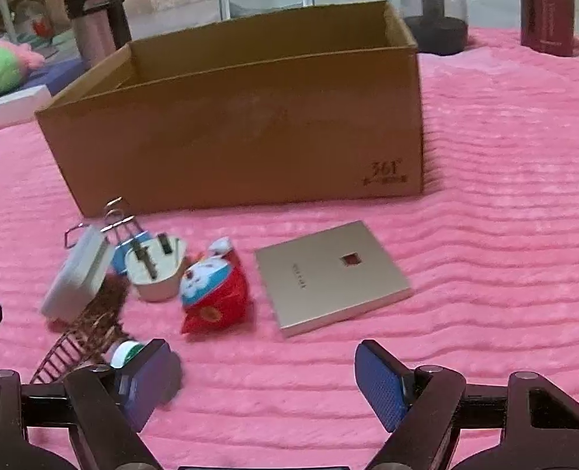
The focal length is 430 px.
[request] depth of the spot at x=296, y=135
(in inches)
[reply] about 13.2 inches
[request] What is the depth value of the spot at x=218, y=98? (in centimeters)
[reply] about 32.1 centimeters
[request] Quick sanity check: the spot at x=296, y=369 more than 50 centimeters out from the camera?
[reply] no
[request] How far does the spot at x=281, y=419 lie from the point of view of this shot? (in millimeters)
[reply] about 219 millimeters
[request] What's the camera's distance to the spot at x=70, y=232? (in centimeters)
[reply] about 40.3 centimeters
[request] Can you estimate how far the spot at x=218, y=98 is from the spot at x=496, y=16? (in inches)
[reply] about 40.8 inches
